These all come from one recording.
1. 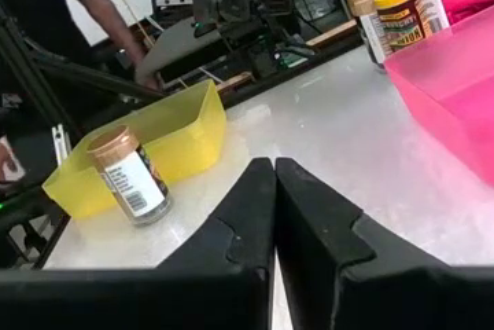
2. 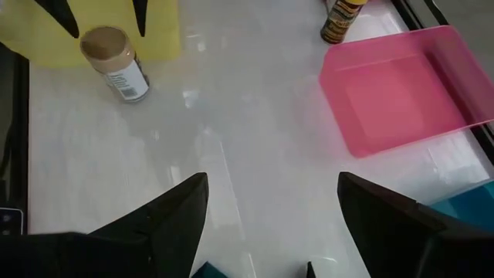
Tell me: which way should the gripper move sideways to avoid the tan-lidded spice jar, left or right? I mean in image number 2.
right
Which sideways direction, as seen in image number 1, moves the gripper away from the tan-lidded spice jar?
right
